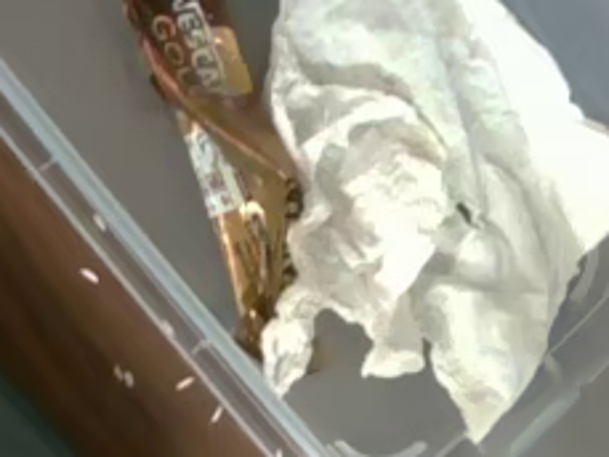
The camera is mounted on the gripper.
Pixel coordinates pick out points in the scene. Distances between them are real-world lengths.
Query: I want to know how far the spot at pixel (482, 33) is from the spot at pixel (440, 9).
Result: Approximately 1.9 centimeters.
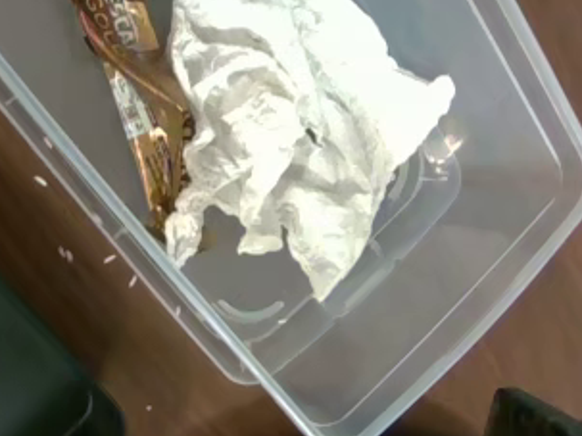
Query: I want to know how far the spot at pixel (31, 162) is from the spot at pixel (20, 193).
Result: Approximately 1.6 centimeters.
